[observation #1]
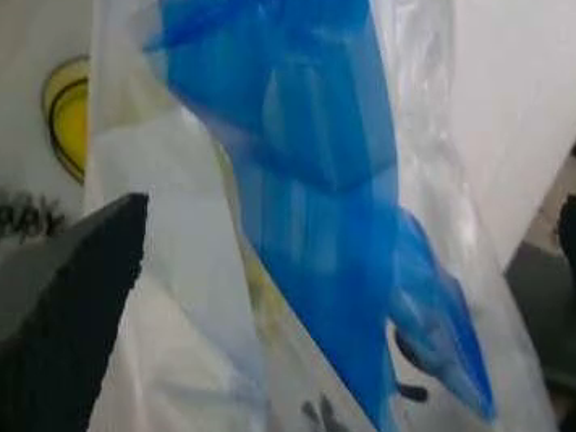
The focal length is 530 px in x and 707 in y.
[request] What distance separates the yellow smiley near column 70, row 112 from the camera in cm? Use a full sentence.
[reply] Seen from the camera, the yellow smiley near column 70, row 112 lies at a depth of 30.4 cm.
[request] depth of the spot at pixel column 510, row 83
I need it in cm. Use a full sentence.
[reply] From the lens, the spot at pixel column 510, row 83 is about 49.8 cm away.
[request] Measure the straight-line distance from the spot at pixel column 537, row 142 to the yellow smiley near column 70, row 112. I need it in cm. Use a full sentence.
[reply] Measured in 3D, the distance from the spot at pixel column 537, row 142 to the yellow smiley near column 70, row 112 is 48.0 cm.
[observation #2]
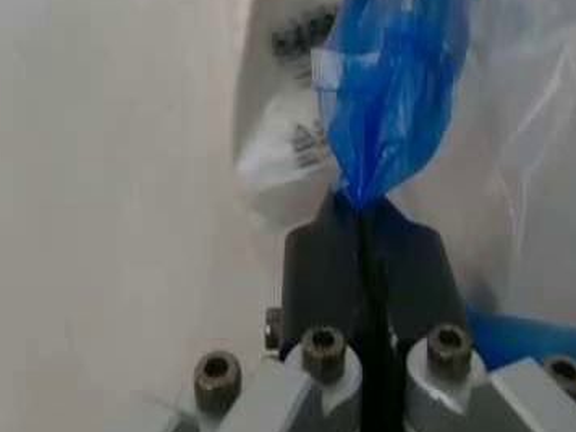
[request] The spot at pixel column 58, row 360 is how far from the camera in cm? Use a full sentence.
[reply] Seen from the camera, the spot at pixel column 58, row 360 lies at a depth of 49.9 cm.
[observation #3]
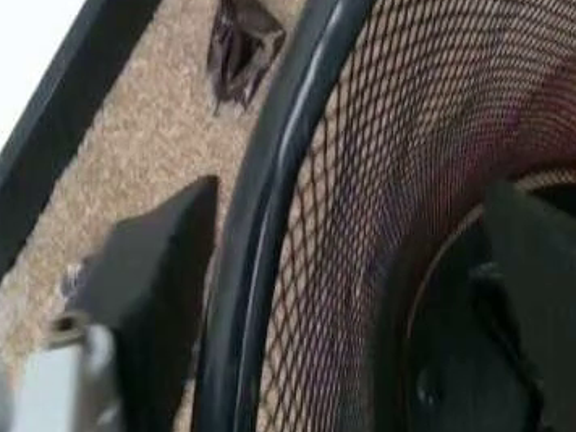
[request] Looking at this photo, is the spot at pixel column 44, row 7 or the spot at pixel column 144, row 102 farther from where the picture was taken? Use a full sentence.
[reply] Of the spot at pixel column 44, row 7 and the spot at pixel column 144, row 102, the one sitting further away is the spot at pixel column 144, row 102.
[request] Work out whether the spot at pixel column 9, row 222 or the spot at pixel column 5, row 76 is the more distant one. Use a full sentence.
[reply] Checking the spot at pixel column 9, row 222 against the spot at pixel column 5, row 76, the farther from the camera turns out to be the spot at pixel column 9, row 222.
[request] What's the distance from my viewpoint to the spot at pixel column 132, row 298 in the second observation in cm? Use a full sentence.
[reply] The camera is separated from the spot at pixel column 132, row 298 in the second observation by 49.8 cm.
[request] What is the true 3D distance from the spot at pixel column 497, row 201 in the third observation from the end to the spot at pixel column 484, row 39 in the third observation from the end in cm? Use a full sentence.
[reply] The vector from the spot at pixel column 497, row 201 in the third observation from the end to the spot at pixel column 484, row 39 in the third observation from the end has a length of 18.2 cm.
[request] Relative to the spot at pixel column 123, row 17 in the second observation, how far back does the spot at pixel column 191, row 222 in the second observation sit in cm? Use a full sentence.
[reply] How much farther the spot at pixel column 191, row 222 in the second observation is than the spot at pixel column 123, row 17 in the second observation from the camera: 7.1 cm.
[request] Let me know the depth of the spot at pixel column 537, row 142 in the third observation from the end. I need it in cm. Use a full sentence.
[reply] The spot at pixel column 537, row 142 in the third observation from the end is at a depth of 56.8 cm.
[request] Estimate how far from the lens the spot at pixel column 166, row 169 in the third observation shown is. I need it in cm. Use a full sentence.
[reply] The scene depth at the spot at pixel column 166, row 169 in the third observation shown is 35.8 cm.
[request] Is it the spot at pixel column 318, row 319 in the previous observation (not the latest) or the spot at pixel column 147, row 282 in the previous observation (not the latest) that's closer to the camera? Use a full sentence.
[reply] Of the spot at pixel column 318, row 319 in the previous observation (not the latest) and the spot at pixel column 147, row 282 in the previous observation (not the latest), the shallower in depth is the spot at pixel column 318, row 319 in the previous observation (not the latest).
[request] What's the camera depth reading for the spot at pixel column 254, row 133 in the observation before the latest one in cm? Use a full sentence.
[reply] The spot at pixel column 254, row 133 in the observation before the latest one is at a depth of 43.6 cm.
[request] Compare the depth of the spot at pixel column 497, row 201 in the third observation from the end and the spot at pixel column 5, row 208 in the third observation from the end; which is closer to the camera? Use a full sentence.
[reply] Of the spot at pixel column 497, row 201 in the third observation from the end and the spot at pixel column 5, row 208 in the third observation from the end, the one in front from the camera's view is the spot at pixel column 5, row 208 in the third observation from the end.
